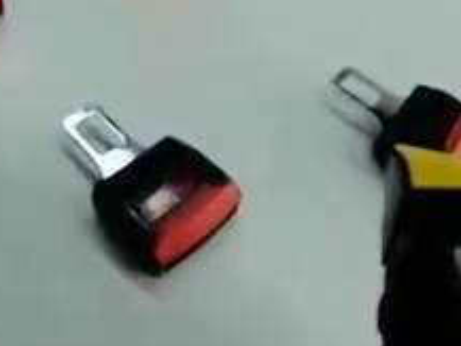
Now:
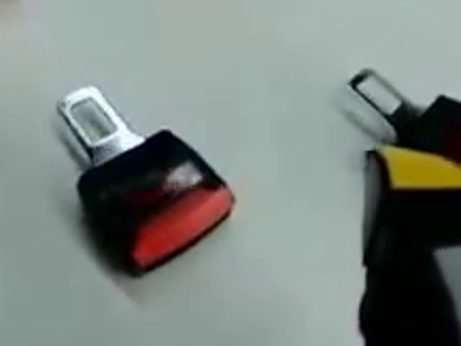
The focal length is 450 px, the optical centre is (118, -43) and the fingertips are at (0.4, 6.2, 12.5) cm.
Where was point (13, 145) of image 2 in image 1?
[21, 164]
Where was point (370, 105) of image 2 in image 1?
[355, 100]
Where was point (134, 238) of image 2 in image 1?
[156, 237]
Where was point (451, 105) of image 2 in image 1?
[429, 93]
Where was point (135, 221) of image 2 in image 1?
[154, 222]
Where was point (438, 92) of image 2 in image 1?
[416, 83]
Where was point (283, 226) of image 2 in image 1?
[287, 217]
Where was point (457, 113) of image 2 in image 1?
[437, 101]
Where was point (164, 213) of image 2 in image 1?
[181, 211]
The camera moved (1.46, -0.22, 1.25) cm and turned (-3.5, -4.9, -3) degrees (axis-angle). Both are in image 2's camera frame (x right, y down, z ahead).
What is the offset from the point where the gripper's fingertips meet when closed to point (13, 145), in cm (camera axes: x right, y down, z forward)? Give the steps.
Match in image 1: (21, 164)
Lens distortion: significant, but it mostly cancels in the depth
With the camera's turn undone = (21, 164) rotated by (3.5, 4.9, 3) degrees = (53, 125)
Shift in x = 53 - 13 = 40 px
Pixels from centre = 53 - 118 = -65 px
Depth = (focal length * move right - pixels from centre * move ahead) / shift = (450 * 1.46 - (-65) * 1.25) / 40 = (657 - (-81.25)) / 40 = 738.25 / 40 = 18.5 cm
Right of the camera ≈ -4.7 cm
Down from the camera ≈ 8.4 cm
Offset = (right, down, depth) - fingertips = (-4.7, 8.4, 18.5) - (0.4, 6.2, 12.5) = (-5.1, 2.2, 6.0) cm
Between the fingers? no
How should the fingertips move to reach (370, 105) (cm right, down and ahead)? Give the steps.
Match in image 1: (355, 100)
Lens distortion: too large to triangulate
Depth by eye ≈ 18.9 cm
Right of the camera ≈ 12.5 cm
Down from the camera ≈ 7.4 cm
Offset = (right, down, depth) - fingertips = (12.5, 7.4, 18.9) - (0.4, 6.2, 12.5) = (12.1, 1.2, 6.4) cm
Between the fingers? no
